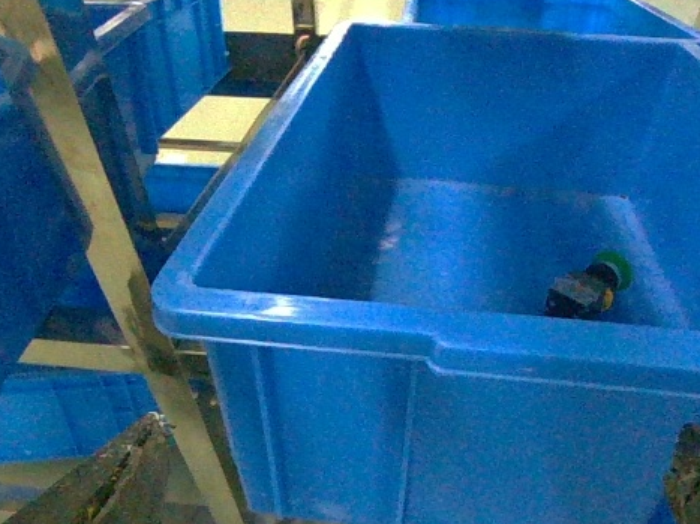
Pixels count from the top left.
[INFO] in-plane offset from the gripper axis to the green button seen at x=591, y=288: Right: 6.7 in, then down: 6.4 in.
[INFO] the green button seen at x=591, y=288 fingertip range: 16.7 in.
